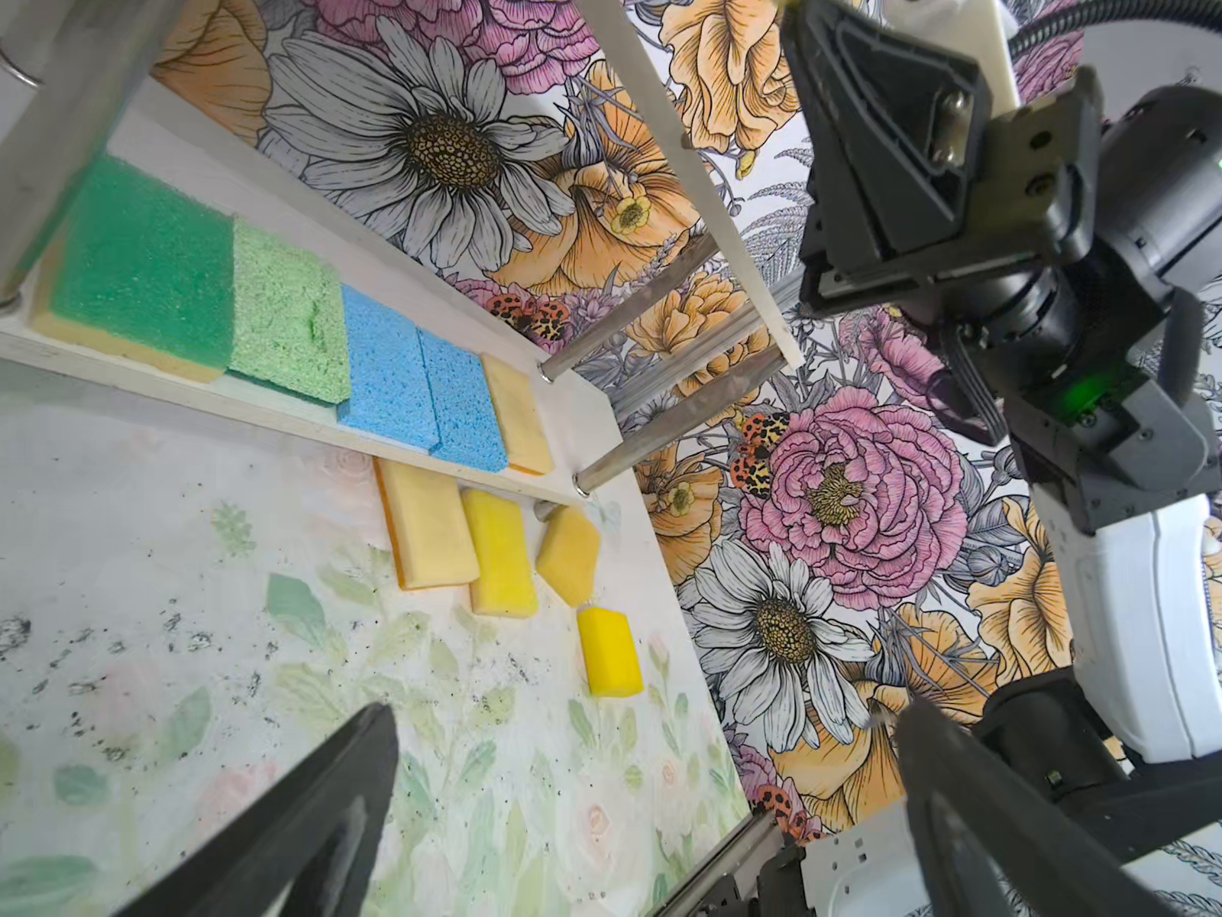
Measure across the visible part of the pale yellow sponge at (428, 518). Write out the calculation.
Actual size ≈ 6.8 cm
Edges: (388, 527), (463, 512)
Size in the image = √((463 − 388)² + (527 − 512)²) = 76 px
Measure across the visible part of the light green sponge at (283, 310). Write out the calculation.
Actual size ≈ 6.9 cm
Edges: (235, 309), (342, 313)
Size in the image = √((342 − 235)² + (313 − 309)²) = 107 px
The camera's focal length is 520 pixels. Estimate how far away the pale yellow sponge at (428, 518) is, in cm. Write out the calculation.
Depth = focal length × actual size ÷ size in the image = 520 × 6.8 ÷ 76 = 46.5 cm
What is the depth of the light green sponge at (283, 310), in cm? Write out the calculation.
Depth = focal length × actual size ÷ size in the image = 520 × 6.9 ÷ 107 = 33.5 cm
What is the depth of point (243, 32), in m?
0.47
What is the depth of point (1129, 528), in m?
0.25
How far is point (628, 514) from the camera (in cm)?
85.5
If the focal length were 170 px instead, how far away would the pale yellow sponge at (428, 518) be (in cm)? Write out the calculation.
Depth = focal length × actual size ÷ size in the image = 170 × 6.8 ÷ 76 = 15.2 cm
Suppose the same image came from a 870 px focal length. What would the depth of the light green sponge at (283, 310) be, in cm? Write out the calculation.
Depth = focal length × actual size ÷ size in the image = 870 × 6.9 ÷ 107 = 56.1 cm
